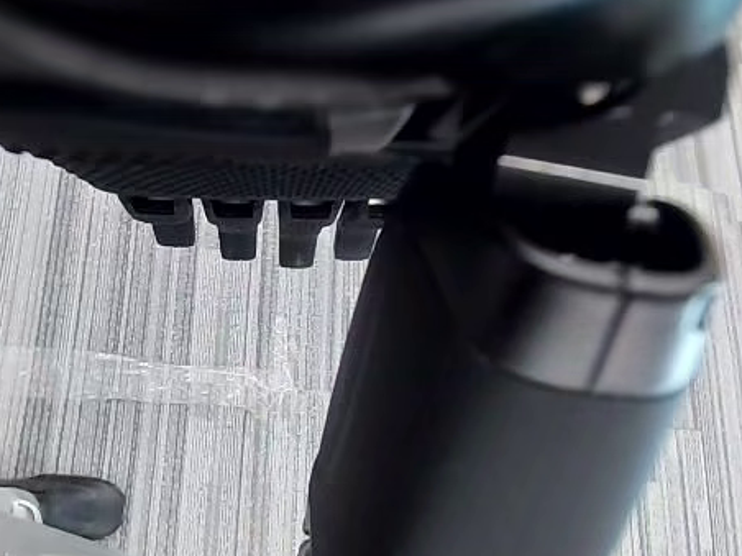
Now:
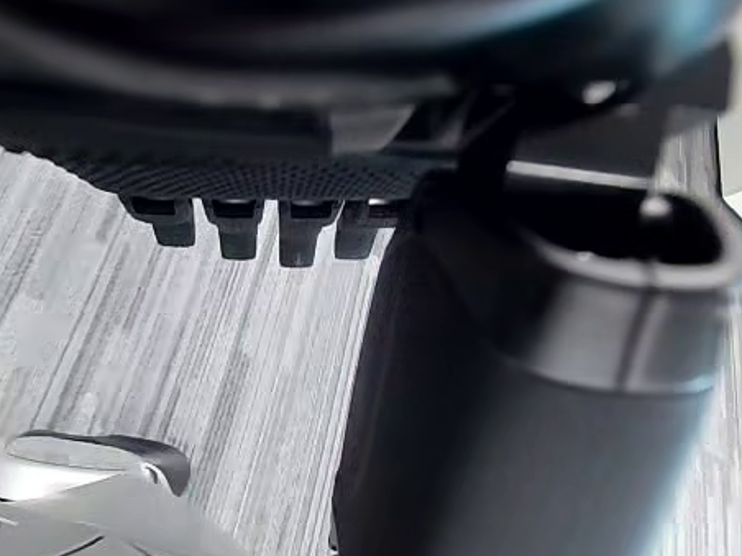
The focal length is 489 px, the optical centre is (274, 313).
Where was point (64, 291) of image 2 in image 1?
hidden
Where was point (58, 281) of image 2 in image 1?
hidden
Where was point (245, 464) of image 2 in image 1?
hidden
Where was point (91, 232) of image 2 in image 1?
hidden
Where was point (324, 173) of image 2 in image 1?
on the gripper
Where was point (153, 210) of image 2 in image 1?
on the gripper
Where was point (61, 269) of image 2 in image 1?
hidden
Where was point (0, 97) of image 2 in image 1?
on the gripper
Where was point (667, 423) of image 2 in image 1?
on the gripper
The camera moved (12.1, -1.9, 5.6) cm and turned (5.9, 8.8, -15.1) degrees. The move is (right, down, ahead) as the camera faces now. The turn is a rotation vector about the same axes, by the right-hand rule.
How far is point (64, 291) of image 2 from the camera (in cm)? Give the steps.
In image 1: hidden, so can't triangulate
Depth ≈ 60.0 cm
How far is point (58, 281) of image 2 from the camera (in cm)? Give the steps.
In image 1: hidden, so can't triangulate
Depth ≈ 59.9 cm
